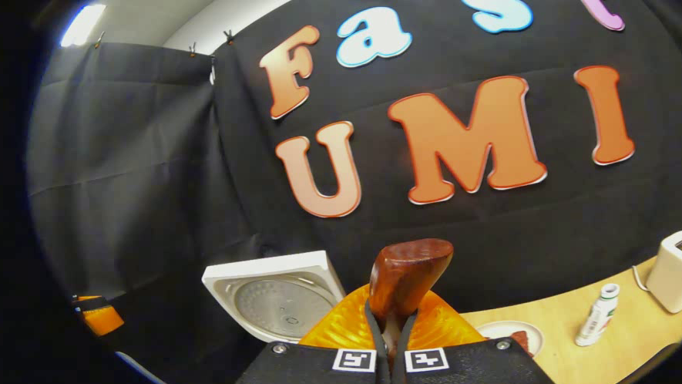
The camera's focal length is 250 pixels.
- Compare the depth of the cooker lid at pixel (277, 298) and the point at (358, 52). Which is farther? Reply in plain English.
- Of the cooker lid at pixel (277, 298) and the point at (358, 52), the more distant from the viewpoint is the point at (358, 52).
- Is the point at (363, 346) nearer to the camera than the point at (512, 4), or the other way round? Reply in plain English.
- Between the point at (512, 4) and the point at (363, 346), the one closer to the camera is the point at (363, 346).
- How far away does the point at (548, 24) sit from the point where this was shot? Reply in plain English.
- The distance from the camera to the point at (548, 24) is 0.322 m.
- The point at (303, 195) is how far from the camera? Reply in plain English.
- The point at (303, 195) is at a depth of 0.837 m.
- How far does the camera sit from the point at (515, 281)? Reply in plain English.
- The scene depth at the point at (515, 281) is 0.535 m.
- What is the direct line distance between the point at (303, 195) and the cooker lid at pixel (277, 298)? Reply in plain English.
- The point at (303, 195) and the cooker lid at pixel (277, 298) sit about 0.513 m from each other.
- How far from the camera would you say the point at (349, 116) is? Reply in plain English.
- Seen from the camera, the point at (349, 116) lies at a depth of 0.677 m.
